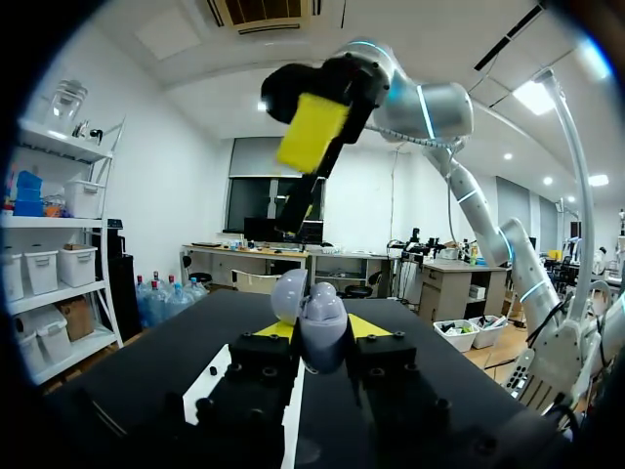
**Question:** Which is farther out, the board @ <200, 388> or the earbud case @ <322, 333>? Reply in plain English.
**Answer:** The board is further away.

**Question:** quick q: the spot at pixel <223, 357> farther from cam than the spot at pixel <222, 267>? Answer yes or no.
**Answer:** no

**Question:** depth from camera for the spot at pixel <348, 303>
Reply in plain English.
**Answer:** I'd say 67 cm.

